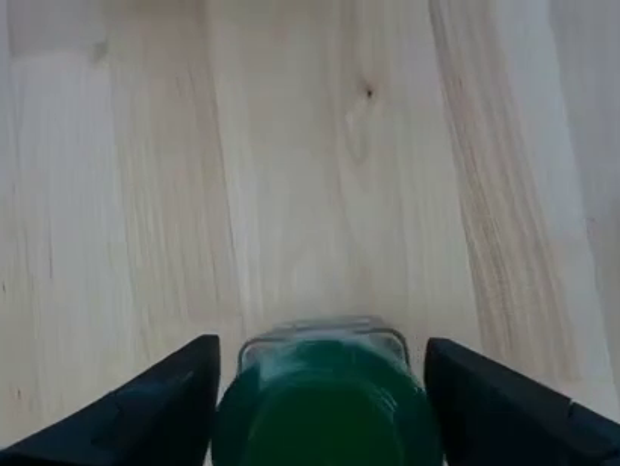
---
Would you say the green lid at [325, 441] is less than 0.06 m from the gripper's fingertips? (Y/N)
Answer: Y
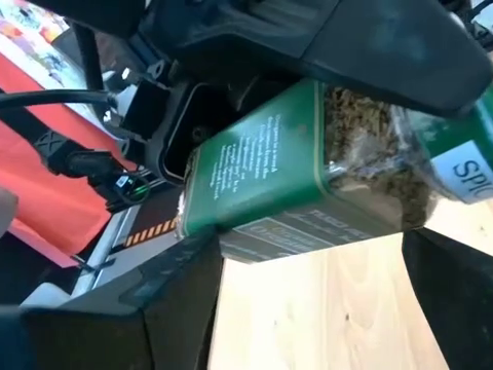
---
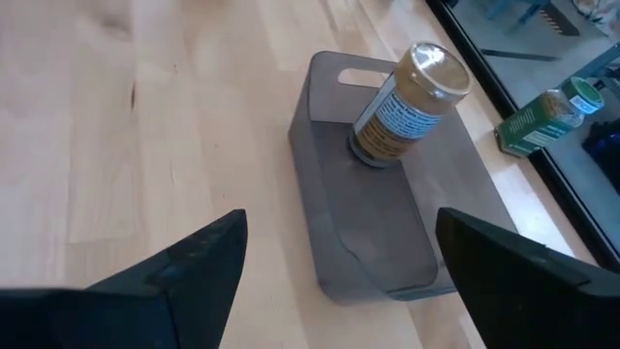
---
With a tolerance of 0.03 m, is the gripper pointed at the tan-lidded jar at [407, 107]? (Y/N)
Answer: N
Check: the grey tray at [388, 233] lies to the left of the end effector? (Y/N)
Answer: N
